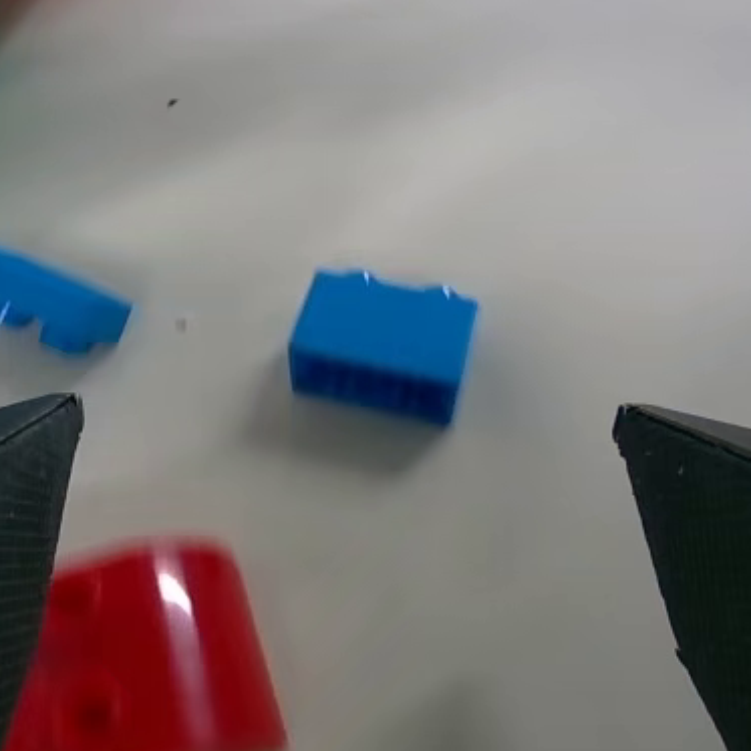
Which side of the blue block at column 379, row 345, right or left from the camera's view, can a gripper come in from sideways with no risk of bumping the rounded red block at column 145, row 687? Right
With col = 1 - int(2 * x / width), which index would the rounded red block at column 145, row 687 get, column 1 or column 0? Column 1
